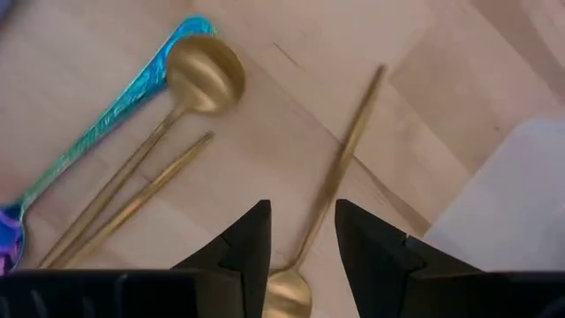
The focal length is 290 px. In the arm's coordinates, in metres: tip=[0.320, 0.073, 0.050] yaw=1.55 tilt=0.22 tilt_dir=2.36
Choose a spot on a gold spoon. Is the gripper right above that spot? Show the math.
Gold spoon: at (340, 168)
Going straight down, the gripper lands at: (282, 170)
Offset right in the picture ≈ 0.037 m
Offset up in the picture ≈ 0.000 m
Picture right, in the arm's axes = (cos(yaw), sin(yaw)) = (cos(1.55), sin(1.55)) = (0.021, 1.000)
Picture up, in the arm's axes = (-sin(yaw), cos(yaw)) = (-1.000, 0.021)
Move = offset right × picture right + offset up × picture up = 0.037 × (0.021, 1.000) + 0.000 × (-1.000, 0.021) = (0.001, 0.037) m
Target = tip + move = (0.320, 0.073) + (0.001, 0.037) = (0.321, 0.110) m
Distance to move = √(0.001² + 0.037²) = 0.037 m
Lined up (within 0.02 m)? 0.037 ≥ 0.02, so no
